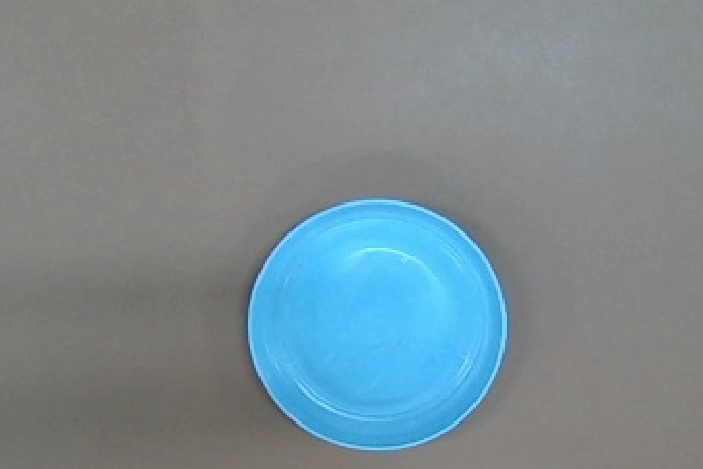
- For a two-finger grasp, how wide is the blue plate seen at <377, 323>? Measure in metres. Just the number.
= 0.197
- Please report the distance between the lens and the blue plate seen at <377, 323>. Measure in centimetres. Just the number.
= 63.5
